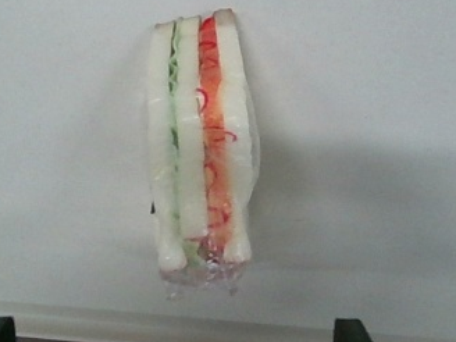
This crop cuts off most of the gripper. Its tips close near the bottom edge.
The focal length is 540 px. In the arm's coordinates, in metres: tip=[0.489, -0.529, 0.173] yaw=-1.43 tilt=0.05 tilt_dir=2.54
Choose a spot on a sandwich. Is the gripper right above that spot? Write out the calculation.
Sandwich: pixel (205, 146)
Going straight down, the gripper lands at: (195, 242)
Error right in the image ≈ 0.003 m
Error up in the image ≈ 0.036 m
Image right, in the arm's axes = (cos(yaw), sin(yaw)) = (cos(-1.43), sin(-1.43)) = (0.140, -0.990)
Image up, in the arm's axes = (-sin(yaw), cos(yaw)) = (0.990, 0.140)
Move = error right * image right + error up * image up = 0.003 * (0.140, -0.990) + 0.036 * (0.990, 0.140) = (0.036, 0.002) m
Goal = tip + move = (0.489, -0.529) + (0.036, 0.002) = (0.525, -0.527) m
Length of the move = sqrt(0.036^2 + 0.002^2) = 0.036 m
Lined up (within 0.02 m)? 0.036 >= 0.02, so no
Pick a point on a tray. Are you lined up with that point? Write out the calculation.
Tray: pixel (410, 134)
Going straight down, the gripper lands at: (195, 242)
Error right in the image ≈ 0.121 m
Error up in the image ≈ 0.030 m
Image right, in the arm's axes = (cos(yaw), sin(yaw)) = (cos(-1.43), sin(-1.43)) = (0.140, -0.990)
Image up, in the arm's axes = (-sin(yaw), cos(yaw)) = (0.990, 0.140)
Move = error right * image right + error up * image up = 0.121 * (0.140, -0.990) + 0.030 * (0.990, 0.140) = (0.047, -0.116) m
Goal = tip + move = (0.489, -0.529) + (0.047, -0.116) = (0.536, -0.645) m
Length of the move = sqrt(0.047^2 + (-0.116)^2) = 0.125 m
Lined up (within 0.02 m)? 0.125 >= 0.02, so no
